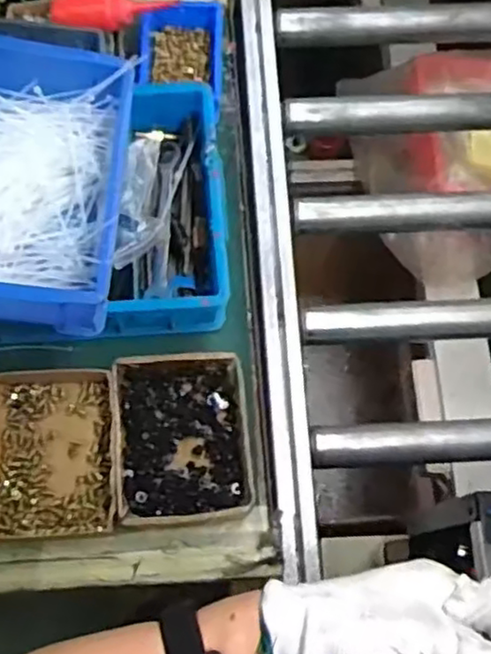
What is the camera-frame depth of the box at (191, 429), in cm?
73.6
